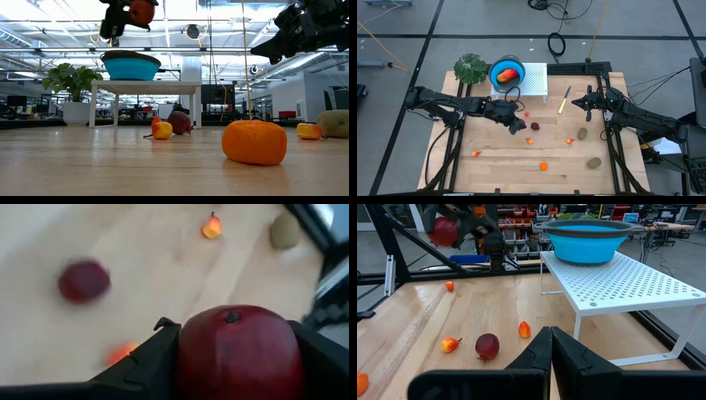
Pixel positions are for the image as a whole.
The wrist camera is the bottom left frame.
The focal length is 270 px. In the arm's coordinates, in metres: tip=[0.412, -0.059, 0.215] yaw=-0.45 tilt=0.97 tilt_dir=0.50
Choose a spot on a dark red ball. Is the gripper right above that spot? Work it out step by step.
Dark red ball: at (238, 362)
Going straight down, the gripper lands at: (77, 366)
Gap right in the picture ≈ -0.020 m (measured in the arm's xy plane; from this camera angle, the point appears right of the landing spot)
Gap up in the picture ≈ -0.016 m
Picture right, in the arm's axes = (cos(yaw), sin(yaw)) = (cos(-0.45), sin(-0.45)) = (0.900, -0.435)
Picture up, in the arm's axes = (-sin(yaw), cos(yaw)) = (0.435, 0.900)
Move = gap right × picture right + gap up × picture up = -0.020 × (0.900, -0.435) + (-0.016) × (0.435, 0.900) = (-0.025, -0.006) m
New position = tip + move = (0.412, -0.059) + (-0.025, -0.006) = (0.387, -0.065) m
Length of the move = √((-0.025)² + (-0.006)²) = 0.026 m
Lined up (within 0.02 m)? 0.026 ≥ 0.02, so no
